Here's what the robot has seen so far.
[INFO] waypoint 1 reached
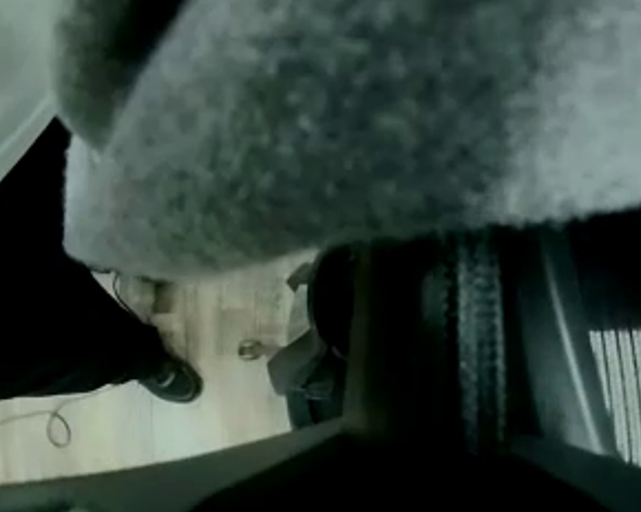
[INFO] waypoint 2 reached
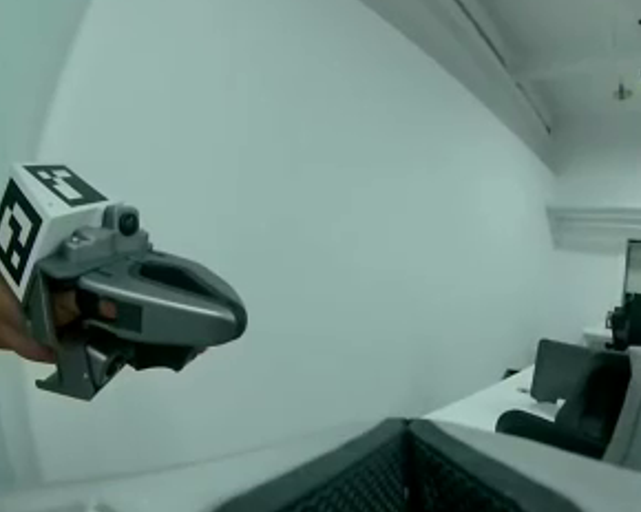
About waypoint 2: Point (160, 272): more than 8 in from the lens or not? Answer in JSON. {"result": true}
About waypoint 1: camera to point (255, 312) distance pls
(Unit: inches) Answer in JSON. {"result_in": 44.6}
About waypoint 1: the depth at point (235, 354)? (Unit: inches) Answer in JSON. {"result_in": 42.4}
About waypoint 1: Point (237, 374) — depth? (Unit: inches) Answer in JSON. {"result_in": 41.6}
